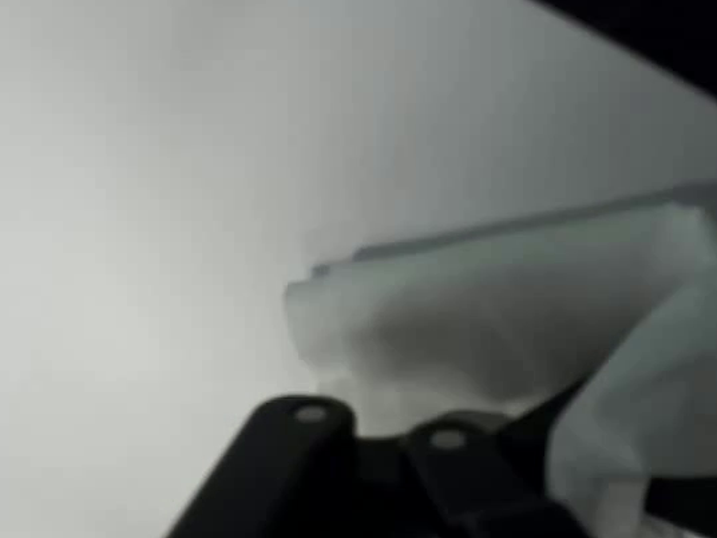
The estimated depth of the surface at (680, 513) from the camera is 13.0 cm.
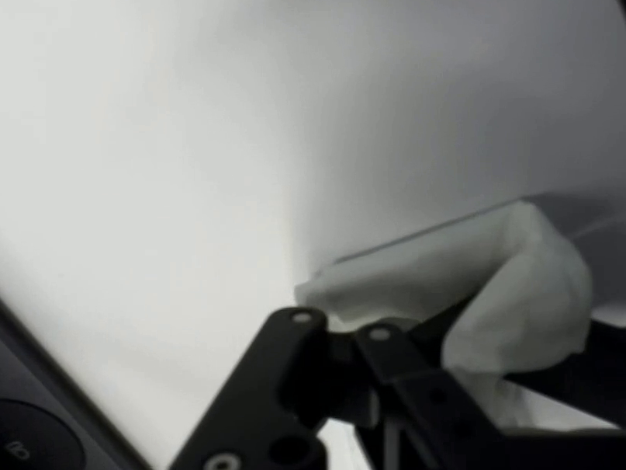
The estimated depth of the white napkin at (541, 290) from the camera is 12.5 cm.
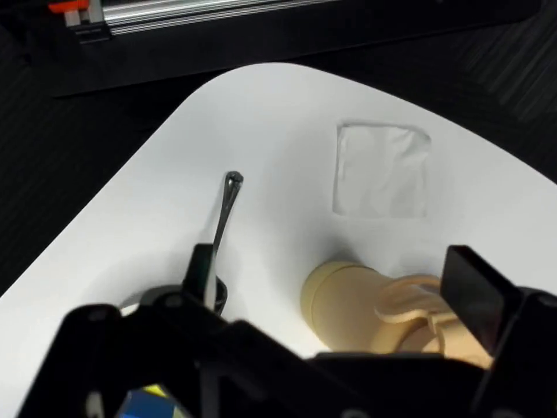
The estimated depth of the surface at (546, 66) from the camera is 142.7 cm.
